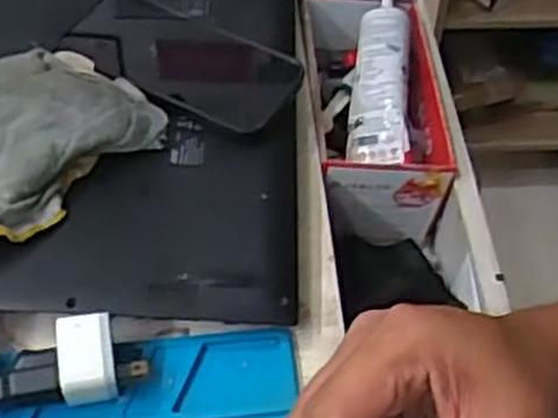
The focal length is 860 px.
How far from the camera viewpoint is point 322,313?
0.481 m

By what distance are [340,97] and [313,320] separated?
0.693 ft

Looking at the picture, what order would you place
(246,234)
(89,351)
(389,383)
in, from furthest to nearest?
(246,234) > (89,351) > (389,383)

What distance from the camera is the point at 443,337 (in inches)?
12.49

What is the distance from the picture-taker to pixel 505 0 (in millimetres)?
1214

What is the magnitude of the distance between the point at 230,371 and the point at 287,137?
154mm

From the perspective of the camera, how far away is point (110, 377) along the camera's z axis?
0.424m

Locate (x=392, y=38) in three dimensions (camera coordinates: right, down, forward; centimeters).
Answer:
(8.1, -12.3, 61.8)

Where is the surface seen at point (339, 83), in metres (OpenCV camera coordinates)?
(0.044, -0.092, 0.634)

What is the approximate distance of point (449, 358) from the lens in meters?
0.315

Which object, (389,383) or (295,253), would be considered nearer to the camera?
(389,383)

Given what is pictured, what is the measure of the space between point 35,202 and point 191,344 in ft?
0.374

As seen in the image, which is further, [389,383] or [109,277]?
[109,277]

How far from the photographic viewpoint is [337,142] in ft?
2.081

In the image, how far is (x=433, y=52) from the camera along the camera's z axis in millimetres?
640

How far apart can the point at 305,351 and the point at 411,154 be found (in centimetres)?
18.1

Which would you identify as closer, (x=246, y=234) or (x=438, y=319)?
(x=438, y=319)

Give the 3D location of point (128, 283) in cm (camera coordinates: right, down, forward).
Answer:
(-7.8, 3.9, 45.5)

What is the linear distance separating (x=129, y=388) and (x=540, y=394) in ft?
0.699

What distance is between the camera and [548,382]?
0.333 meters

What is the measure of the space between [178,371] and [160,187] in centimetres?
10.7

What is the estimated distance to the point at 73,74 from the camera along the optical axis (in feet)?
1.764

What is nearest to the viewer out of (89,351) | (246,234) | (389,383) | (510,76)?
(389,383)
